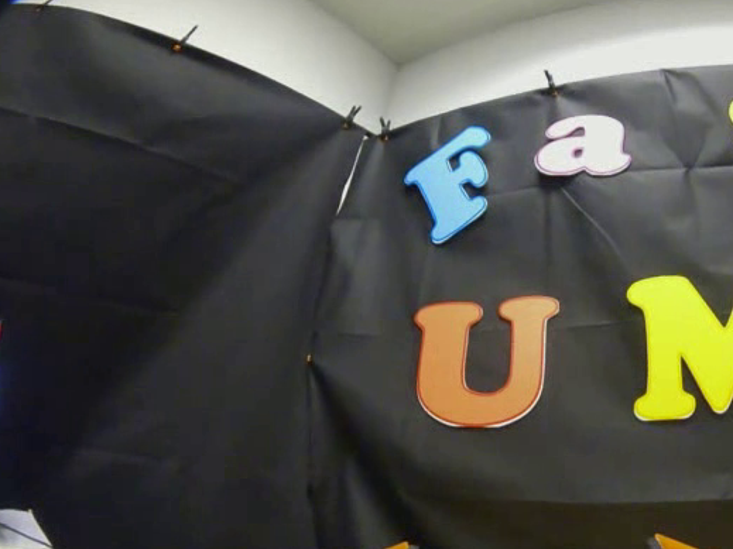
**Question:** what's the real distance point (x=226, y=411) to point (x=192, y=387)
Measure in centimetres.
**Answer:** 10.0 cm

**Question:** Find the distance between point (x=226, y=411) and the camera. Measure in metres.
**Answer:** 0.940 m

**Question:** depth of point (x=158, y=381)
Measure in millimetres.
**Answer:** 868 mm

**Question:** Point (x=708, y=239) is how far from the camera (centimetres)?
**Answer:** 63.7 cm

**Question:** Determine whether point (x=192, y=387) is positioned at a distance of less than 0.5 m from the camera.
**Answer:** No

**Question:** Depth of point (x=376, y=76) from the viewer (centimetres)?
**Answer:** 214.8 cm

